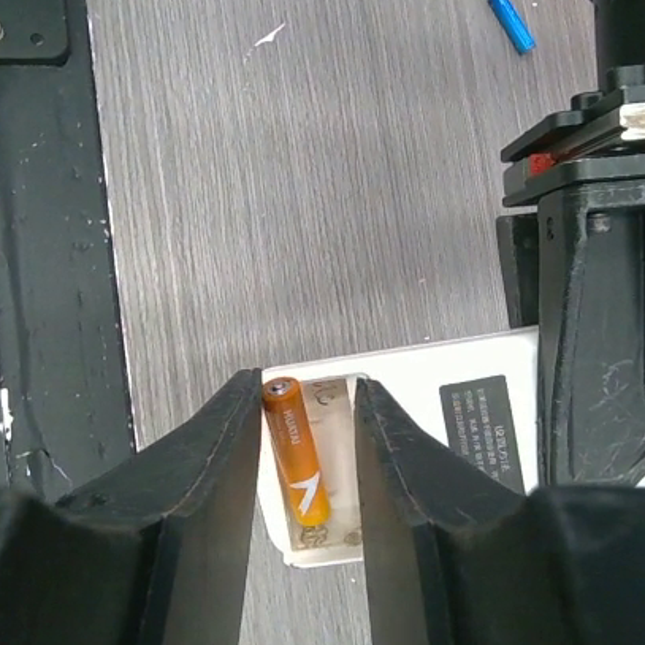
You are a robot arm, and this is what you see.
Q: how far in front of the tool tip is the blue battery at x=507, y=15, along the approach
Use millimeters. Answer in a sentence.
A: Measured along the approach axis, the fingertips are short of the blue battery at x=507, y=15 by 319 millimeters.
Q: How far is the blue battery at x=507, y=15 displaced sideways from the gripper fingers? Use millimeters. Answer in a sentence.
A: With respect to the gripper tips, the lateral displacement of the blue battery at x=507, y=15 is 123 millimeters right.
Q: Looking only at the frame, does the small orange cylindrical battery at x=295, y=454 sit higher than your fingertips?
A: No.
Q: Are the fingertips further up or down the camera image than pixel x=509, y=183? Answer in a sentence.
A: In the camera image, the fingertips appear further down.
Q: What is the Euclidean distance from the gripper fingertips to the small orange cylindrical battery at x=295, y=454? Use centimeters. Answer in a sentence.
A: The gap between the jaw tips and the small orange cylindrical battery at x=295, y=454 is about 1.9 centimeters.
